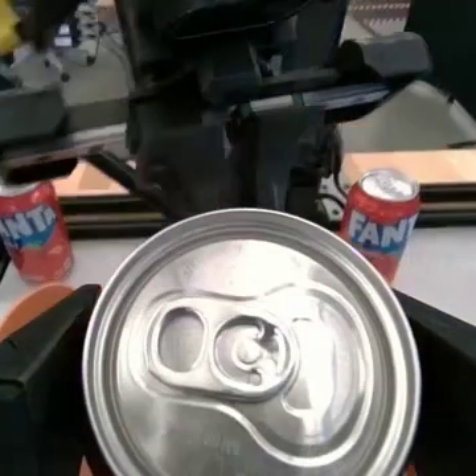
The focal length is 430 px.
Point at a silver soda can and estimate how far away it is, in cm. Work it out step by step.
Location: (251, 376)
Edges: (86, 342), (413, 342)
Span in the image = 413 - 86 = 327 px
Real span ~ 5.8 cm
Depth = focal length * real span / span in the image = 430 * 5.8 / 327 = 7.6 cm
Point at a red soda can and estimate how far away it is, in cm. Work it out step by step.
Location: (384, 200)
Edges: (345, 207), (410, 233)
Span in the image = sqrt((410 - 345)**2 + (233 - 207)**2) = 70 px
Real span ~ 6.4 cm
Depth = focal length * real span / span in the image = 430 * 6.4 / 70 = 39.3 cm
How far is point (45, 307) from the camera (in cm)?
34.1
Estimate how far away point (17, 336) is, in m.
0.076
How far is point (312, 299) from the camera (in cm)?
7.8
